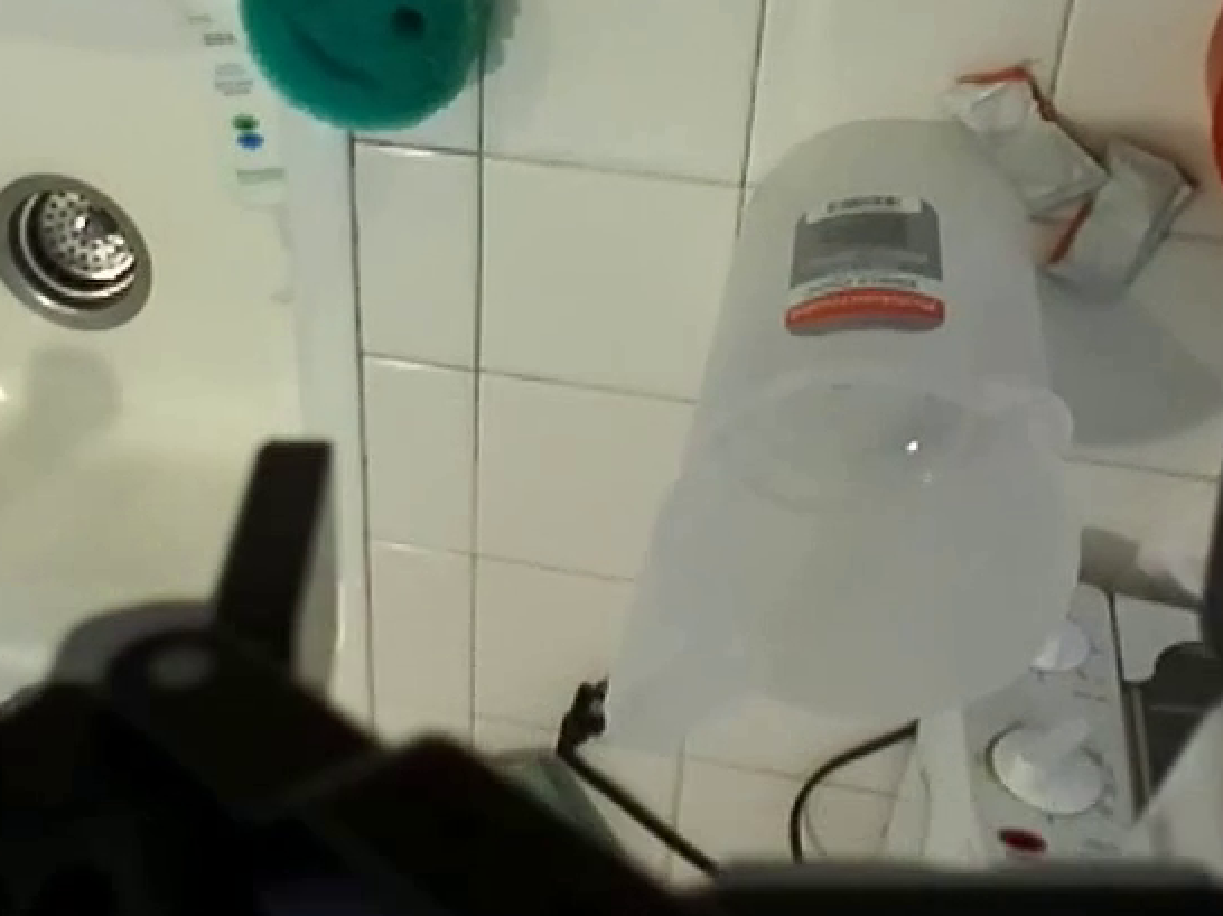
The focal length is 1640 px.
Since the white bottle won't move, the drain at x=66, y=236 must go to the right in the image to meet it.
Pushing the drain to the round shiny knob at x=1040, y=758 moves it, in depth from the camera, closer
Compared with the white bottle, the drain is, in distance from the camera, farther.
